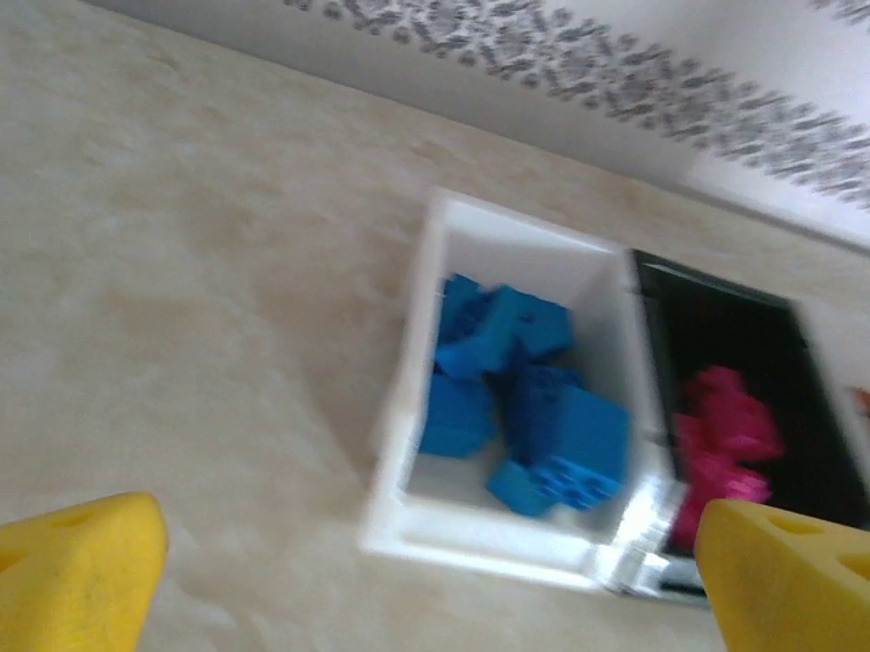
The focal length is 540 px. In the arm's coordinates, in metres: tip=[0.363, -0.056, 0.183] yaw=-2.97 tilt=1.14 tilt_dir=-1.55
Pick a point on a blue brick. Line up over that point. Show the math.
Blue brick: at (511, 485)
Going straight down, the gripper lands at: (299, 647)
Gap right in the image ≈ 0.087 m
Gap up in the image ≈ 0.069 m
Image right, in the arm's axes = (cos(yaw), sin(yaw)) = (cos(-2.97), sin(-2.97)) = (-0.985, -0.171)
Image up, in the arm's axes = (-sin(yaw), cos(yaw)) = (0.171, -0.985)
Move = gap right × image right + gap up × image up = 0.087 × (-0.985, -0.171) + 0.069 × (0.171, -0.985) = (-0.074, -0.083) m
New position = tip + move = (0.363, -0.056) + (-0.074, -0.083) = (0.289, -0.139) m
Length of the move = √((-0.074)² + (-0.083)²) = 0.111 m
Lined up before the move (within 0.02 m)? 0.111 ≥ 0.02, so no
